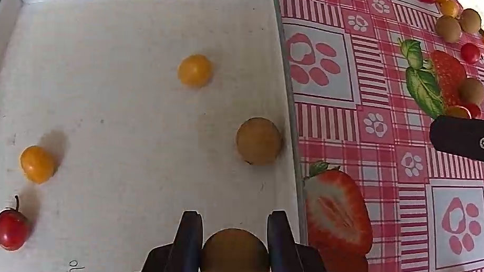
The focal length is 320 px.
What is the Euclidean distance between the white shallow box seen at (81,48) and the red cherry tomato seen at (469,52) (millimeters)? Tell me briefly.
About 338 mm apart.
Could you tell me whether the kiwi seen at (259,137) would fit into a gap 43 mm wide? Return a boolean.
True
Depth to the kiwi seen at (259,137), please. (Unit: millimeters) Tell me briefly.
It's roughly 180 mm from the lens.
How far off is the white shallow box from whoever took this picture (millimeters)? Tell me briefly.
About 207 mm.
